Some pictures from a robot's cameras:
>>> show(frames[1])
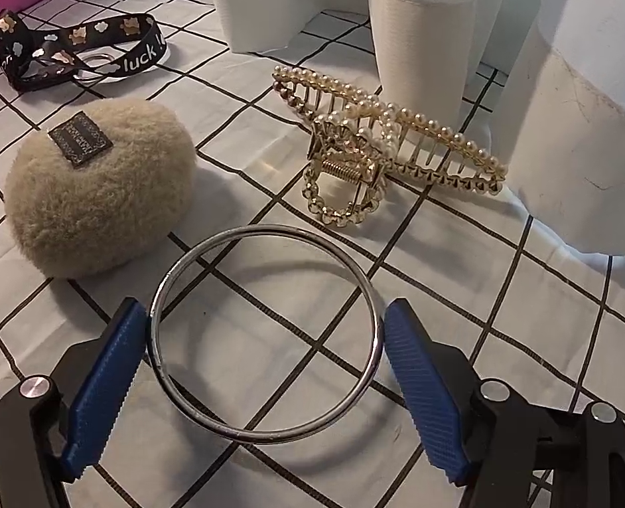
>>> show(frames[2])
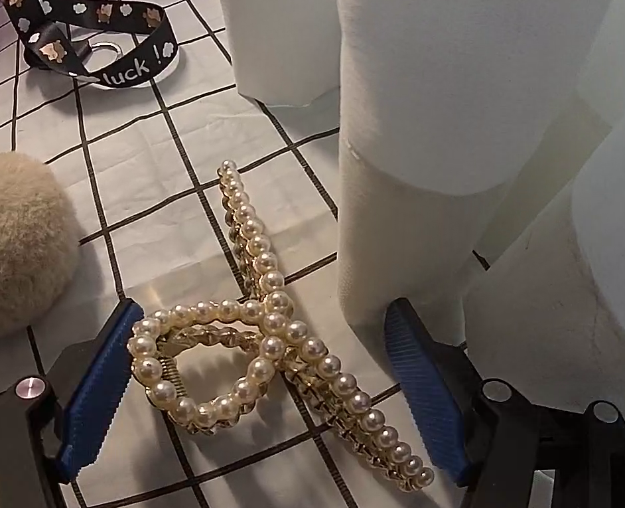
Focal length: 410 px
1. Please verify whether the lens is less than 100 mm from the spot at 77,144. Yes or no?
No.
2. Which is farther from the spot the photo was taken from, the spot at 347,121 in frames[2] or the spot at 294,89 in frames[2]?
spot at 294,89 in frames[2]
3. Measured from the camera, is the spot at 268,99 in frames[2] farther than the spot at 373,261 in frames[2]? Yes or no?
Yes.
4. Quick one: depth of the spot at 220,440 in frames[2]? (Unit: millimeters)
110
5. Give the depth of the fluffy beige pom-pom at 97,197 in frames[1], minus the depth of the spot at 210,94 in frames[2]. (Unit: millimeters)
-53
